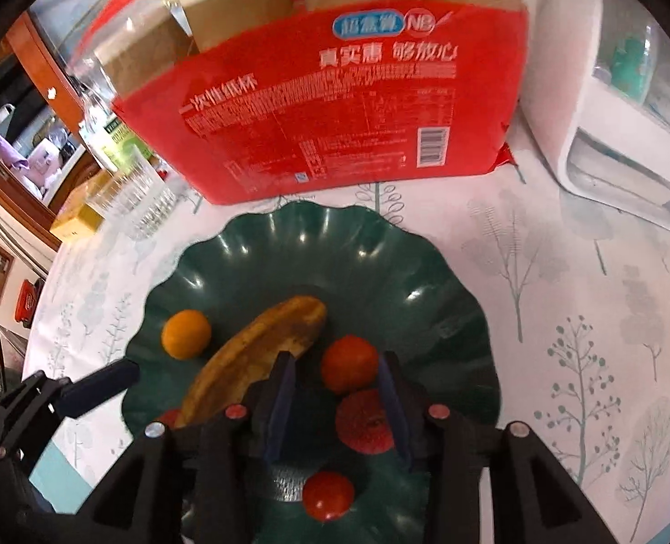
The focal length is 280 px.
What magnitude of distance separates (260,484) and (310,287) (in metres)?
0.128

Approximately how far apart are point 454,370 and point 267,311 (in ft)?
0.333

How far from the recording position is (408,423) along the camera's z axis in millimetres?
72

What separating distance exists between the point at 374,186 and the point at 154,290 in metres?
0.193

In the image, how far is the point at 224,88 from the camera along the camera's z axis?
4.87 inches

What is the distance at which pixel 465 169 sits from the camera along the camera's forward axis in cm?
19.4

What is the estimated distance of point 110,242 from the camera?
0.285 m

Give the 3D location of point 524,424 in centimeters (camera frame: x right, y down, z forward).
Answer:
(5.9, 4.6, 6.1)

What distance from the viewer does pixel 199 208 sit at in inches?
10.12

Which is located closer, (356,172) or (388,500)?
(388,500)

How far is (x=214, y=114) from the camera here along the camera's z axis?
14.0 centimetres

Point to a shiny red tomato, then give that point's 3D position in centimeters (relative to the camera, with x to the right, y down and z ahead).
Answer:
[328, 495], at (-0.3, 10.4, 9.9)

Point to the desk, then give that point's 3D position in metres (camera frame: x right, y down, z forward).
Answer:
[562,291], at (0.155, 0.011, 0.142)

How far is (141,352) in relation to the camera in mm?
164

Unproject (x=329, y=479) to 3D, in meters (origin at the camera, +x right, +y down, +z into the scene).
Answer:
(-0.003, 0.099, 0.106)

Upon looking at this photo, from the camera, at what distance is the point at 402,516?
9.3cm

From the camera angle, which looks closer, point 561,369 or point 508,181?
point 561,369

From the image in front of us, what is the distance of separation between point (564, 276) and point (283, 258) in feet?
0.654

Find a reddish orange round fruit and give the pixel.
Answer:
(350, 364)

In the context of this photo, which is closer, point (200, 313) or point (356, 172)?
point (200, 313)

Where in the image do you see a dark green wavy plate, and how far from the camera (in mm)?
(426,264), 148 mm
